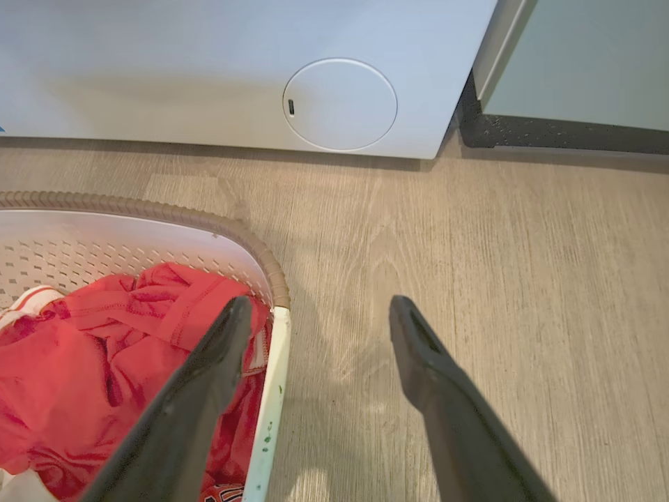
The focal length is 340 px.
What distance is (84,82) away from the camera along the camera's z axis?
323 millimetres

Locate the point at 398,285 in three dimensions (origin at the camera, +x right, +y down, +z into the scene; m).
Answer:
(0.068, 0.037, 0.371)

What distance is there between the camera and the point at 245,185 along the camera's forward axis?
41.9 centimetres

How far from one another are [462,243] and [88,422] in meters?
0.386

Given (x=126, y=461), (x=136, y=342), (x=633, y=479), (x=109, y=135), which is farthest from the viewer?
(x=109, y=135)

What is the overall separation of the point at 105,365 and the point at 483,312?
13.82 inches

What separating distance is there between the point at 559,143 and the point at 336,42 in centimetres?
28.2

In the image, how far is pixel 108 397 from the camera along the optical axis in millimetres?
253

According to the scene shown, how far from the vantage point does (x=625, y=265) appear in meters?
0.387

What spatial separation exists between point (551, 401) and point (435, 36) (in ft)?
1.103

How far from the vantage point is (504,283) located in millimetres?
376

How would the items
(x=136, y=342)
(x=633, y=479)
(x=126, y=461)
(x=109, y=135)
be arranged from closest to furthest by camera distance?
(x=126, y=461), (x=136, y=342), (x=633, y=479), (x=109, y=135)

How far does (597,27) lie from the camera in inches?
10.28

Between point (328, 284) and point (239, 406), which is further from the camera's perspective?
point (328, 284)

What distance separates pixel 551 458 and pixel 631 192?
332mm

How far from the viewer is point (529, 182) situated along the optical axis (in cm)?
43.1

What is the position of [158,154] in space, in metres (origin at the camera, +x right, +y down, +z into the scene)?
(-0.232, -0.127, 0.436)

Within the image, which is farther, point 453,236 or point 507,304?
point 453,236

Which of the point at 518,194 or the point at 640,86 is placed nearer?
the point at 640,86

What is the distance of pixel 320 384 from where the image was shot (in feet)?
1.075

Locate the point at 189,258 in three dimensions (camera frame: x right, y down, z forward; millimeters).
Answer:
(-112, 6, 259)

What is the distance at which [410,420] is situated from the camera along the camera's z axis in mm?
317

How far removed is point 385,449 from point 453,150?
0.351 metres
